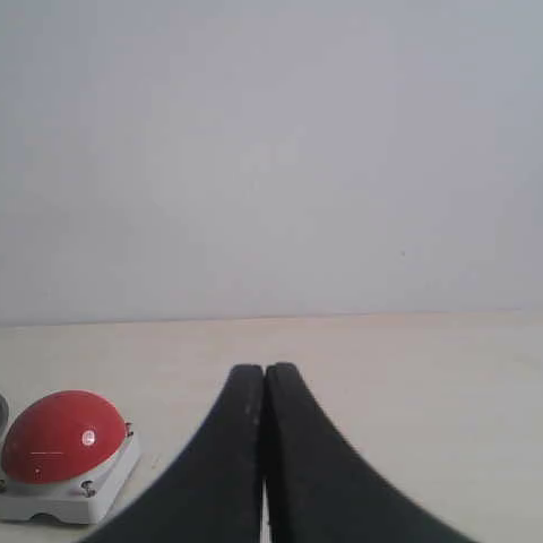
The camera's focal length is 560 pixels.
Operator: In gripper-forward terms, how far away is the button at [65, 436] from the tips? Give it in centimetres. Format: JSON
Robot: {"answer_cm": 23.1}
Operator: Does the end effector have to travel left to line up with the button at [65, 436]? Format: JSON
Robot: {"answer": true}
